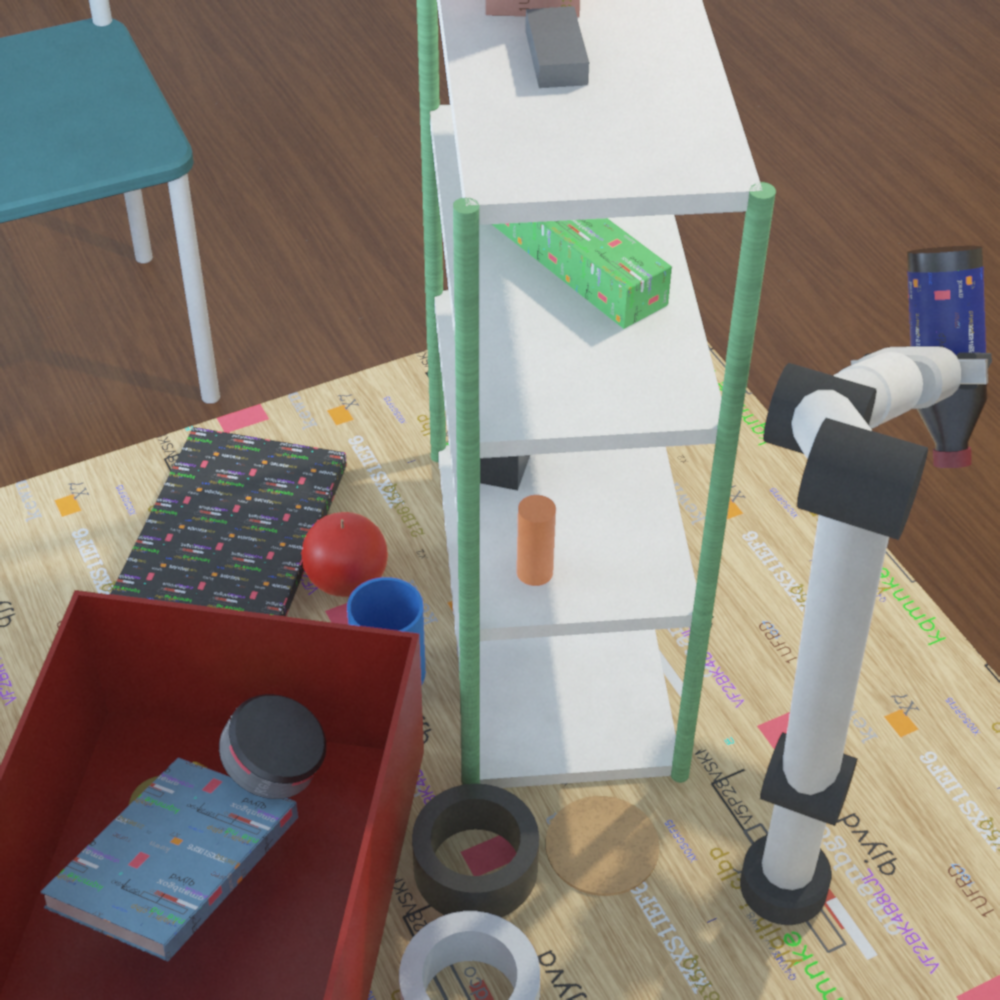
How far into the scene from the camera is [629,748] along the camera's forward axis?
159.5 cm

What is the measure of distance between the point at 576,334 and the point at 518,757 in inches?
17.00

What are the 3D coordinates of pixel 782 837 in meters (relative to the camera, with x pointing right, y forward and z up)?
(0.228, 1.428, -0.272)

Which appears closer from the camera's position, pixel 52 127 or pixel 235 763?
pixel 235 763

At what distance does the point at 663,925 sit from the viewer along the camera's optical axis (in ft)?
4.887

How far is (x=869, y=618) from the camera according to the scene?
1.157m

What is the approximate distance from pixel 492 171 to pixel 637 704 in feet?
2.120

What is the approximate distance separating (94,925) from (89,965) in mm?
95

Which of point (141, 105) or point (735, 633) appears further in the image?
point (141, 105)

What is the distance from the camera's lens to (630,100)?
3.915 feet

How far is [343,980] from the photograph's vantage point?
1.303 meters

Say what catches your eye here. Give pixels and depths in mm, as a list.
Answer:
- cylinder [536,540]: 1409 mm
- book [169,859]: 1417 mm

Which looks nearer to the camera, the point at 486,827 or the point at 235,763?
the point at 235,763

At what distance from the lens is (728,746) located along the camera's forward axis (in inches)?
63.62

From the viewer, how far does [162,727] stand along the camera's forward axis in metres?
1.622

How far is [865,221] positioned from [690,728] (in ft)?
5.921

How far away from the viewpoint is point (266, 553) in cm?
174.7

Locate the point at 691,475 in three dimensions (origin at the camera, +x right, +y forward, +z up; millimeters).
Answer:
(200, 1853, 26)
